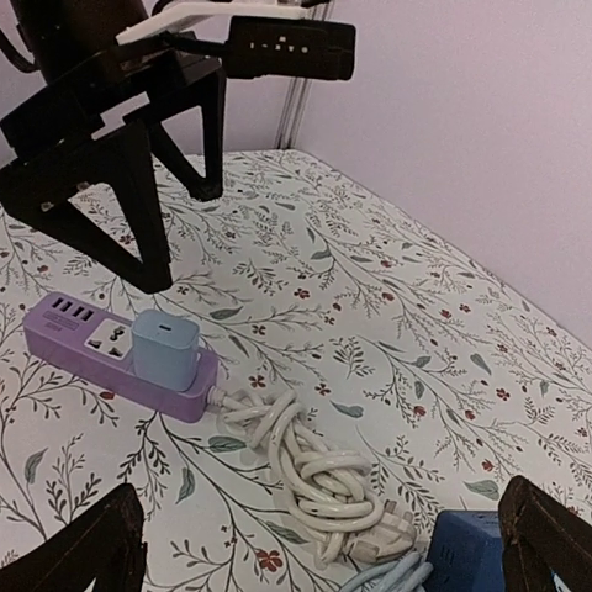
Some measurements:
**Question:** If the gripper slid straight sideways into the purple power strip, which side of the purple power strip, as the camera sees it, would not take the hit, left or right? Format: JSON
**Answer:** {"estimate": "left"}

**Question:** With left and right reversed by mistake, which of the dark-blue block at [466, 548] or the light blue plug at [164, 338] would be picked as 'the one on the right'? Format: JSON
**Answer:** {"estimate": "the light blue plug"}

**Question:** Scanning the photo from right to left, which object comes up first: the light blue plug or the purple power strip? Format: JSON
**Answer:** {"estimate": "the light blue plug"}

**Question:** If the photo is trimmed a little at a time from the bottom, which of the dark-blue block at [466, 548] or the purple power strip gets cut off first? Format: JSON
**Answer:** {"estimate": "the dark-blue block"}

